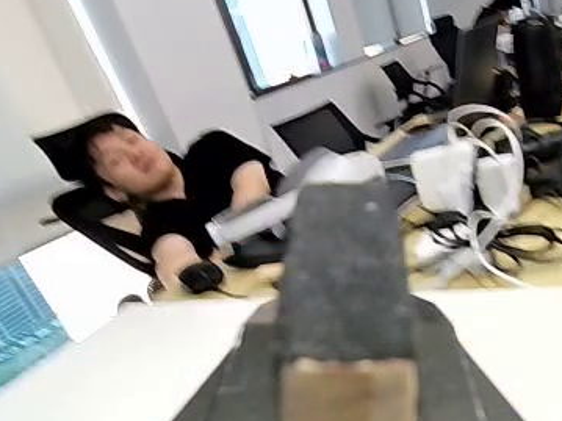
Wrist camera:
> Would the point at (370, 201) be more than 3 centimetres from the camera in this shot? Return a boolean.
true
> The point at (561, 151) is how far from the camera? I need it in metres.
0.669 metres
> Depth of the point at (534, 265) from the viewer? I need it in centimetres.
44.2 centimetres
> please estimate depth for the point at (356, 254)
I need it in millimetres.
64 millimetres
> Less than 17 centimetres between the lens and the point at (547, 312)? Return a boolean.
false
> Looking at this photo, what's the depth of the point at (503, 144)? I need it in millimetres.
559 millimetres
